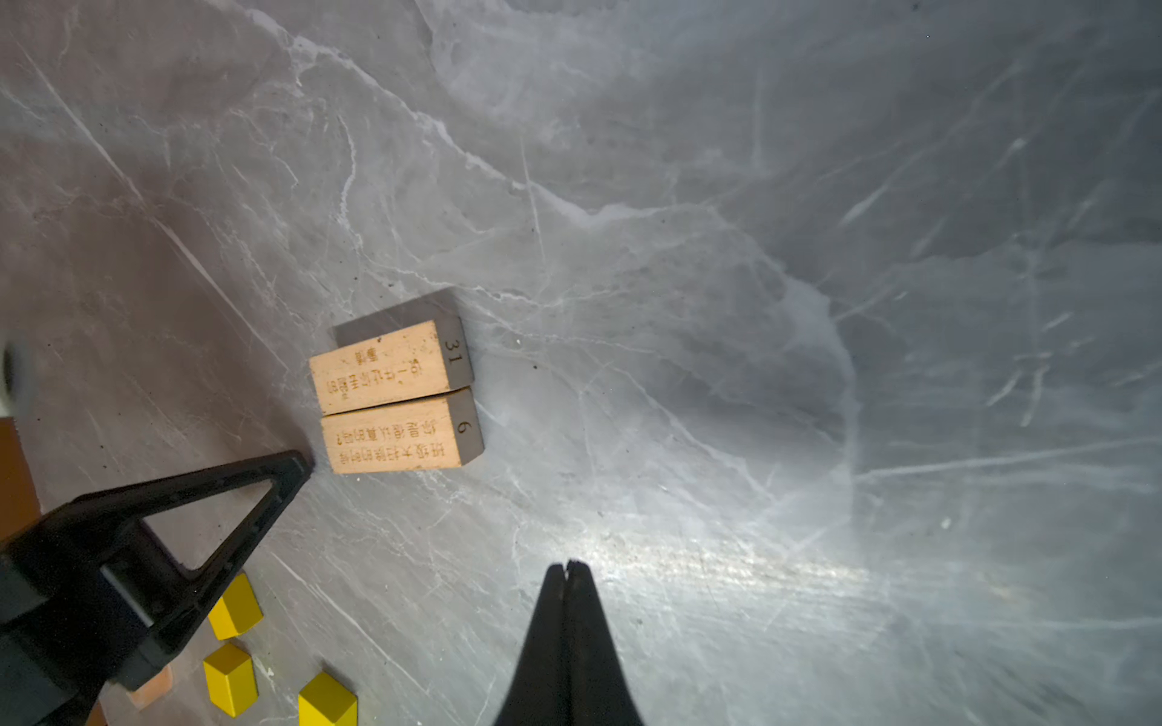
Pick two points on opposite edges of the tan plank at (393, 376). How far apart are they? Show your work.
Actual span ≈ 2.4 cm
Edges: (383, 335), (399, 400)
Span in the image = √((399 - 383)² + (400 - 335)²) = 67 px
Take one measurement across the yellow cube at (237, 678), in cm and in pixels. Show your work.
Actual span ≈ 3.1 cm
Edges: (207, 684), (254, 675)
Span in the image = √((254 - 207)² + (684 - 675)²) = 48 px
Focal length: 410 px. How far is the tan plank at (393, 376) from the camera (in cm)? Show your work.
Distance from the camera = focal length × actual span / span in the image = 410 × 2.4 / 67 = 14.7 cm
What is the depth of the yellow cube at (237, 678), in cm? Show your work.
Distance from the camera = focal length × actual span / span in the image = 410 × 3.1 / 48 = 26.5 cm
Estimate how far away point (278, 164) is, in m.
0.187
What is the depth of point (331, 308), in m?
0.186
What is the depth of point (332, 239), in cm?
17.9
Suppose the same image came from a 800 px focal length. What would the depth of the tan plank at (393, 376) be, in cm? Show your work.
Distance from the camera = focal length × actual span / span in the image = 800 × 2.4 / 67 = 28.7 cm
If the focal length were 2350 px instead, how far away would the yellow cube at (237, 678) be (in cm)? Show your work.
Distance from the camera = focal length × actual span / span in the image = 2350 × 3.1 / 48 = 151.8 cm
